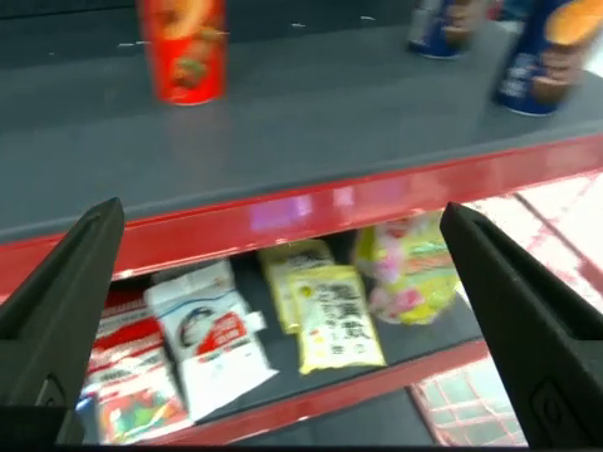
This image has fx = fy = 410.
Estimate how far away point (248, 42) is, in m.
0.527
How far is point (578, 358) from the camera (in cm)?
7.5
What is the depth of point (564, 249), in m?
0.576
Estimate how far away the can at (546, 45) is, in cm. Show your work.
Physical span ≈ 5.7 cm
Endpoints: (520, 32), (582, 64)
Span in the image = √((582 - 520)² + (64 - 32)²) = 70 px
Distance = focal length · physical span / span in the image = 410 · 5.7 / 70 = 33.4 cm
